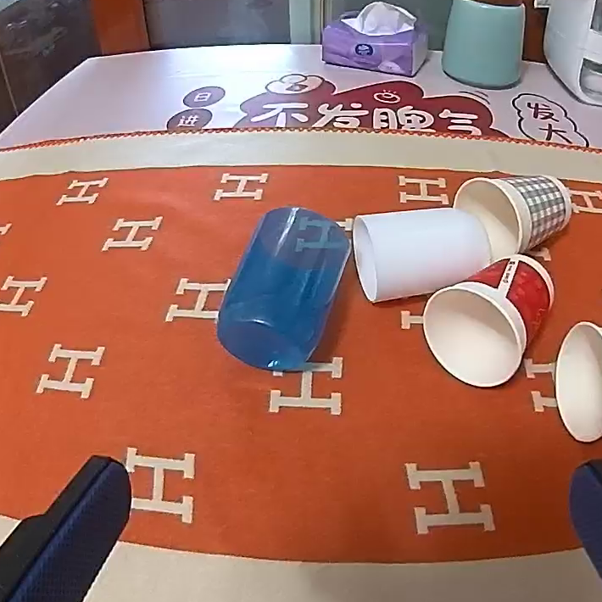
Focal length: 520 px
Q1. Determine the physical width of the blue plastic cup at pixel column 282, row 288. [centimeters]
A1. 6.8

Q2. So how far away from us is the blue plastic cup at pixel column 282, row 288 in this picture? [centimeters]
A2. 33.7

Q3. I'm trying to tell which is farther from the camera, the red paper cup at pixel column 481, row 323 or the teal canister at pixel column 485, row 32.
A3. teal canister

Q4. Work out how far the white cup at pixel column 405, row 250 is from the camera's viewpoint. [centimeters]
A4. 36.7

